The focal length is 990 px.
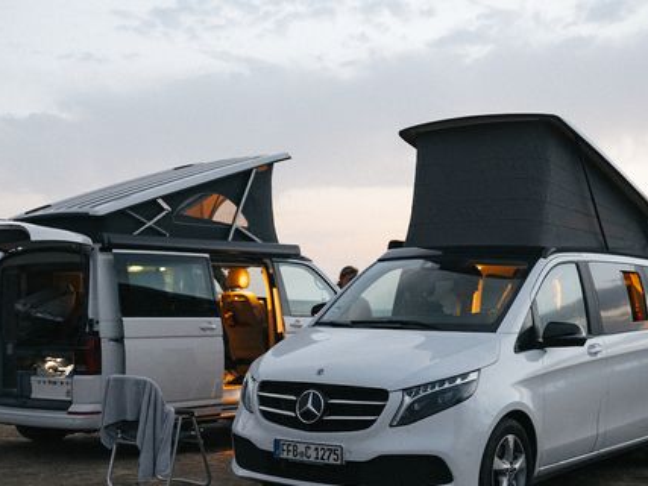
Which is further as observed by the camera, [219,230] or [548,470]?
[219,230]

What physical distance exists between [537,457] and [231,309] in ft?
19.1

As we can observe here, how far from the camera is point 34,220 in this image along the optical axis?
950 cm

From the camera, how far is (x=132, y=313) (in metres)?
8.99

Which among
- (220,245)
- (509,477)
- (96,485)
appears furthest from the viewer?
(220,245)

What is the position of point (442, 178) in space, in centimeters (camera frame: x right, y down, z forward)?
(107, -58, 898)

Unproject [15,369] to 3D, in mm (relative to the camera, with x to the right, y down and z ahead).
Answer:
(-3012, 1239, 9679)

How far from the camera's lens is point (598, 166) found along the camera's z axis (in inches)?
364

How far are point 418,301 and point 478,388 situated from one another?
4.23 ft

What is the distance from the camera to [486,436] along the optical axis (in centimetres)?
597

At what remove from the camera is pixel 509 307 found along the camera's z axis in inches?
265

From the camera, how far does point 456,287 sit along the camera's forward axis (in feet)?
23.5

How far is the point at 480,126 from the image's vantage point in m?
8.87

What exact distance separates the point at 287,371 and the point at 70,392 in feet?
11.0

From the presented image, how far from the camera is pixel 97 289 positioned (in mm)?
8867

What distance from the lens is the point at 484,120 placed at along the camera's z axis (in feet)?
28.7

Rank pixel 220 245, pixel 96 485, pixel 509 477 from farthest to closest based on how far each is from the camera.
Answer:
1. pixel 220 245
2. pixel 96 485
3. pixel 509 477

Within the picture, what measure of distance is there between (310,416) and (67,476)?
10.2 ft

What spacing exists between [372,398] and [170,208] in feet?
15.1

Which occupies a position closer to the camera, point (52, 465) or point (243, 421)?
point (243, 421)

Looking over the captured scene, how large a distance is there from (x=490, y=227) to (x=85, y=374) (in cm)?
376

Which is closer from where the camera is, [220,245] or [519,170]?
[519,170]

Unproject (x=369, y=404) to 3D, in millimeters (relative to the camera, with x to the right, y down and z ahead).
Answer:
(272, 966, 5950)
